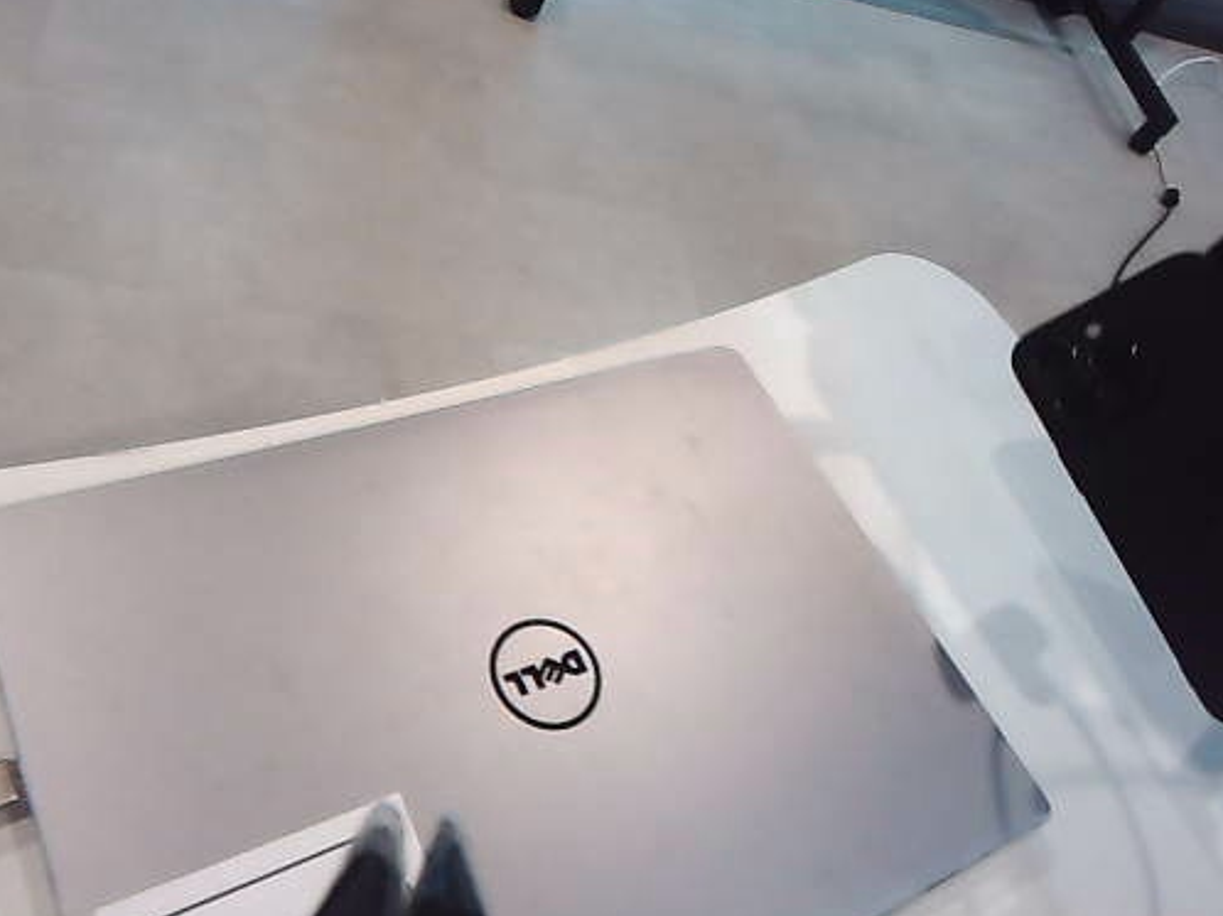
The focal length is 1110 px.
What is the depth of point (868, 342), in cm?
56.8
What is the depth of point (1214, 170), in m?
2.222
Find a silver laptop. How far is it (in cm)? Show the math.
Position in the image: (583, 615)
Opposite edges: (40, 829), (923, 628)
Span in the image = sqrt((923 - 40)^2 + (829 - 628)^2) = 906 px
Real span ≈ 32.1 cm
Distance from the camera = focal length * real span / span in the image = 1110 * 32.1 / 906 = 39.3 cm
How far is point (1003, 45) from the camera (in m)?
2.288
